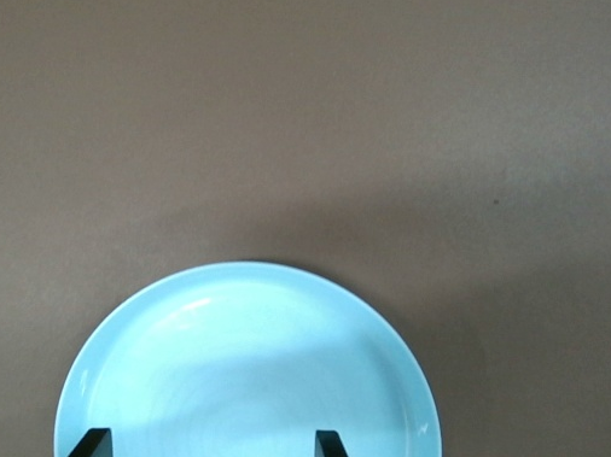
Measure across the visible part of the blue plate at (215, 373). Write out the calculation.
Physical size ≈ 16.9 cm
Edge pixels: (79, 354), (432, 399)
Apparent size = √((432 - 79)² + (399 - 354)²) = 356 px
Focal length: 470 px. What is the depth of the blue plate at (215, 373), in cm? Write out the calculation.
Depth = focal length · physical size / apparent size = 470 · 16.9 / 356 = 22.3 cm
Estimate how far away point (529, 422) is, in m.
0.233
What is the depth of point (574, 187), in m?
0.223
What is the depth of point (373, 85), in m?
0.225
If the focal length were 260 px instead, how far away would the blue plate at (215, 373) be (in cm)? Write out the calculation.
Depth = focal length · physical size / apparent size = 260 · 16.9 / 356 = 12.3 cm
